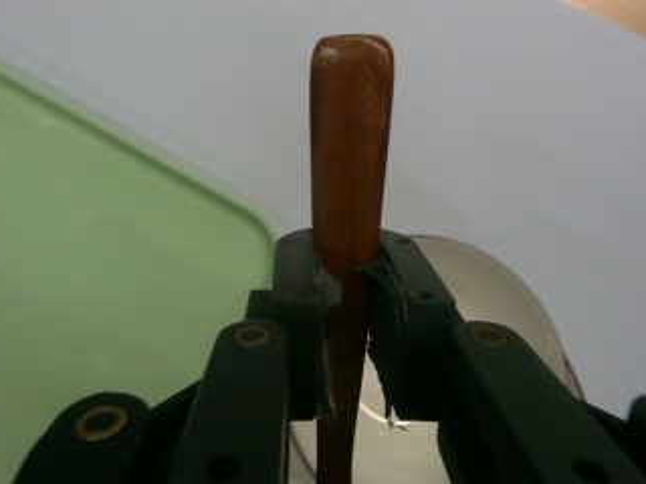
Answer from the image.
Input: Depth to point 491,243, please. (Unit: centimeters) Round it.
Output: Approximately 27 cm.
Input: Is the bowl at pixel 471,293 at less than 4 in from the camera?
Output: Nope.
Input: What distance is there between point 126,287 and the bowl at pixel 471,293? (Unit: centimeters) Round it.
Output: Approximately 19 cm.
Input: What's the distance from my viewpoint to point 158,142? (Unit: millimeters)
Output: Approximately 271 mm.
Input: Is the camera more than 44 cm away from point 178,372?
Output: Nope.
